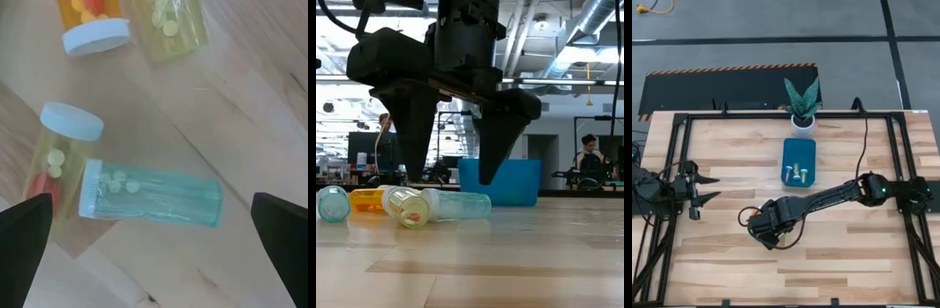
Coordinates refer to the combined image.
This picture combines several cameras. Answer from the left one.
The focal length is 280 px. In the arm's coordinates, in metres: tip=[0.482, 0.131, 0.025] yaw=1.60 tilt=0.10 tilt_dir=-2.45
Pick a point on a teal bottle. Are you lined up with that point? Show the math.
Teal bottle: at (150, 196)
Going straight down, the gripper lands at: (152, 183)
Error right in the picture ≈ 0.000 m
Error up in the picture ≈ -0.005 m
Picture right, in the arm's axes = (cos(yaw), sin(yaw)) = (cos(1.60), sin(1.60)) = (-0.029, 1.000)
Picture up, in the arm's axes = (-sin(yaw), cos(yaw)) = (-1.000, -0.029)
Move = error right × picture right + error up × picture up = 0.000 × (-0.029, 1.000) + (-0.005) × (-1.000, -0.029) = (0.005, 0.000) m
New position = tip + move = (0.482, 0.131) + (0.005, 0.000) = (0.487, 0.131) m
Distance to move = √(0.005² + 0.000²) = 0.005 m
Lined up (within 0.02 m)? 0.005 < 0.02, so yes
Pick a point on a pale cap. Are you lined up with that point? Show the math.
Pale cap: at (72, 121)
Going straight down, the gripper lands at: (152, 183)
Error right in the picture ≈ -0.033 m
Error up in the picture ≈ 0.030 m
Picture right, in the arm's axes = (cos(yaw), sin(yaw)) = (cos(1.60), sin(1.60)) = (-0.029, 1.000)
Picture up, in the arm's axes = (-sin(yaw), cos(yaw)) = (-1.000, -0.029)
Move = error right × picture right + error up × picture up = -0.033 × (-0.029, 1.000) + 0.030 × (-1.000, -0.029) = (-0.029, -0.034) m
New position = tip + move = (0.482, 0.131) + (-0.029, -0.034) = (0.453, 0.097) m
Distance to move = √((-0.029)² + (-0.034)²) = 0.045 m
Lined up (within 0.02 m)? 0.045 ≥ 0.02, so no
